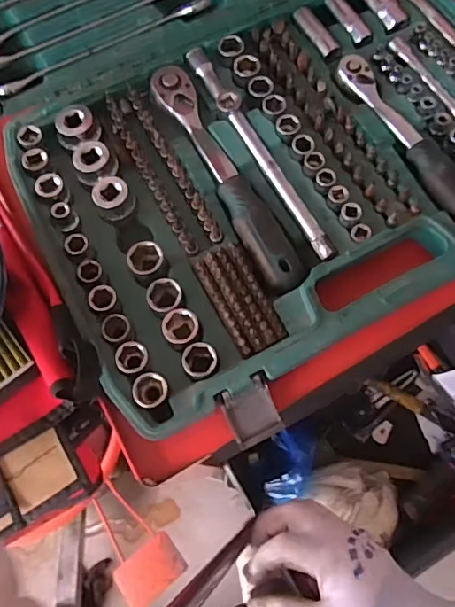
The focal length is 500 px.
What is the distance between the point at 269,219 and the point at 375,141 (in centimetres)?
12.8

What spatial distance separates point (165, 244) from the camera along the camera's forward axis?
0.442 meters

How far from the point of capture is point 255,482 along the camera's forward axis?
113.2 centimetres

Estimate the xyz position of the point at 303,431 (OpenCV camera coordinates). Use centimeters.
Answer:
(15.5, 26.0, 104.4)

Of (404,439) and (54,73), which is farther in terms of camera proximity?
(404,439)

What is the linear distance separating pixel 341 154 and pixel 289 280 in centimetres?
13.3

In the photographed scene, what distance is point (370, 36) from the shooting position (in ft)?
1.621

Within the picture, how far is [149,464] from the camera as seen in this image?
15.68 inches

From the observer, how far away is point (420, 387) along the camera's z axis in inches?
46.79

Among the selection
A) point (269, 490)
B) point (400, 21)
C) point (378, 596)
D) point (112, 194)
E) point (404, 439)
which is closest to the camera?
point (378, 596)

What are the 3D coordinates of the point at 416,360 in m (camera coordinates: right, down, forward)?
(0.446, 0.133, 1.198)

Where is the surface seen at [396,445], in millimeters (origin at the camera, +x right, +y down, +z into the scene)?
(384, 322, 1166)

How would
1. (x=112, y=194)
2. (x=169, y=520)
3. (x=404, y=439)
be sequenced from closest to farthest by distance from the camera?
(x=112, y=194)
(x=404, y=439)
(x=169, y=520)

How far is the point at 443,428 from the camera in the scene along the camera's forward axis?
1.167m

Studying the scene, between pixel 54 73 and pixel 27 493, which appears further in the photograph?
pixel 54 73

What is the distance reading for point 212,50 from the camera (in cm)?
48.6

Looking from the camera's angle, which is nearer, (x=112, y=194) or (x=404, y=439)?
(x=112, y=194)

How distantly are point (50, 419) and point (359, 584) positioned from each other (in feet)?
0.870

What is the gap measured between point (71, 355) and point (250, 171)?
220 mm

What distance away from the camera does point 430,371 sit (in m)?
1.195

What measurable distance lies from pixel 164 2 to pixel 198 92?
0.315 feet

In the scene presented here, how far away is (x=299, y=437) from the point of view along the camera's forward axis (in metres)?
1.048

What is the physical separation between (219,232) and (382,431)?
0.899 m
